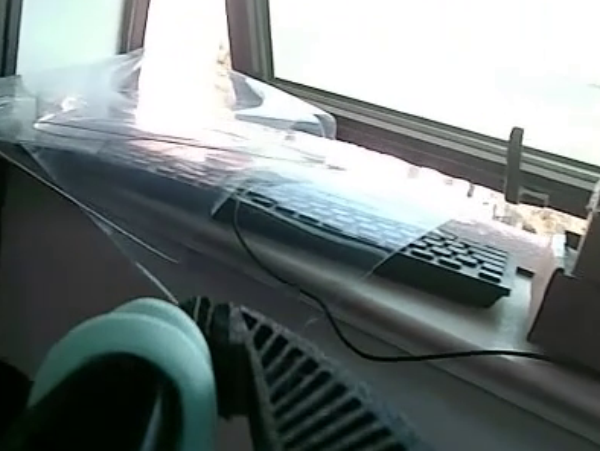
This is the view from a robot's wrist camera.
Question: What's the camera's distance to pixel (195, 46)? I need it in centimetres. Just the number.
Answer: 69.9

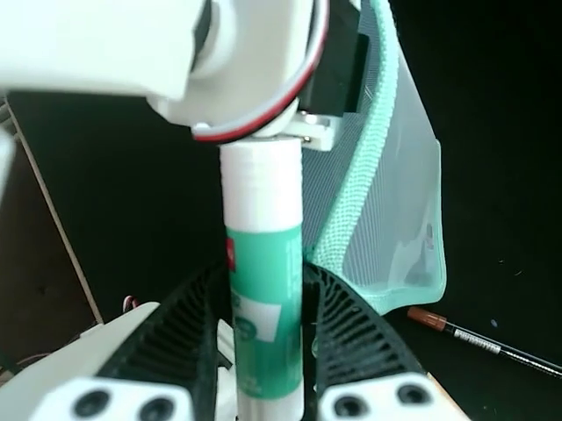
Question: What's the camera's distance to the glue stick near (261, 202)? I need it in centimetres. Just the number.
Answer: 10.3

